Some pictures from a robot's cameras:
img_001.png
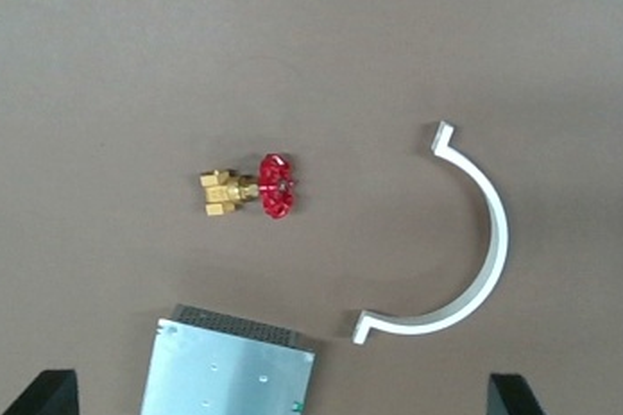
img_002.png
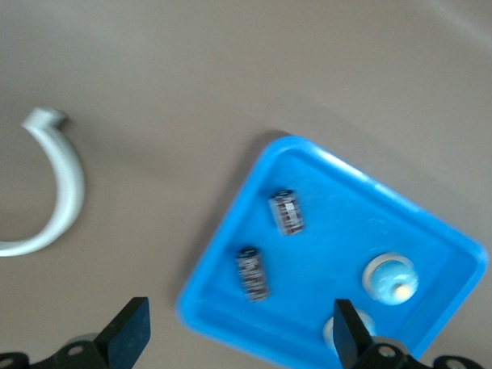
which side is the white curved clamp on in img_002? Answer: left
